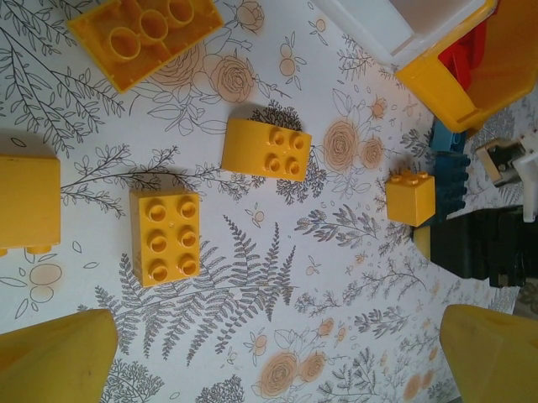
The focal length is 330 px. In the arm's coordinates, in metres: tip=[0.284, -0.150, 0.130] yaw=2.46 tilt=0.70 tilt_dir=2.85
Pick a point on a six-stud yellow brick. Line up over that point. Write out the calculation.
Six-stud yellow brick: pixel (165, 217)
Where the gripper would land: (163, 242)
Error right in the picture: about 0.001 m
Error up in the picture: about 0.013 m
Picture right, in the arm's axes = (cos(yaw), sin(yaw)) = (cos(2.46), sin(2.46)) = (-0.777, 0.630)
Picture up, in the arm's axes = (-sin(yaw), cos(yaw)) = (-0.630, -0.777)
Move = error right * picture right + error up * picture up = 0.001 * (-0.777, 0.630) + 0.013 * (-0.630, -0.777) = (-0.009, -0.009) m
New position = tip + move = (0.284, -0.150) + (-0.009, -0.009) = (0.275, -0.159) m
Distance to move = sqrt((-0.009)^2 + (-0.009)^2) = 0.013 m
Lined up already (within 0.02 m)? 0.013 < 0.02, so yes
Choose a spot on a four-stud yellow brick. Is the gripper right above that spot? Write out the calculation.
Four-stud yellow brick: pixel (258, 149)
Where the gripper would land: (163, 242)
Error right in the picture: about 0.061 m
Error up in the picture: about 0.044 m
Picture right, in the arm's axes = (cos(yaw), sin(yaw)) = (cos(2.46), sin(2.46)) = (-0.777, 0.630)
Picture up, in the arm's axes = (-sin(yaw), cos(yaw)) = (-0.630, -0.777)
Move = error right * picture right + error up * picture up = 0.061 * (-0.777, 0.630) + 0.044 * (-0.630, -0.777) = (-0.075, 0.004) m
New position = tip + move = (0.284, -0.150) + (-0.075, 0.004) = (0.209, -0.146) m
Distance to move = sqrt((-0.075)^2 + 0.004^2) = 0.075 m
Lined up (within 0.02 m)? 0.075 >= 0.02, so no
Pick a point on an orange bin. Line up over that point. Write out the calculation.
Orange bin: pixel (505, 75)
Where the gripper would land: (163, 242)
Error right in the picture: about 0.296 m
Error up in the picture: about 0.101 m
Picture right, in the arm's axes = (cos(yaw), sin(yaw)) = (cos(2.46), sin(2.46)) = (-0.777, 0.630)
Picture up, in the arm's axes = (-sin(yaw), cos(yaw)) = (-0.630, -0.777)
Move = error right * picture right + error up * picture up = 0.296 * (-0.777, 0.630) + 0.101 * (-0.630, -0.777) = (-0.294, 0.108) m
New position = tip + move = (0.284, -0.150) + (-0.294, 0.108) = (-0.010, -0.042) m
Distance to move = sqrt((-0.294)^2 + 0.108^2) = 0.313 m
Lined up already (within 0.02 m)? 0.313 >= 0.02, so no
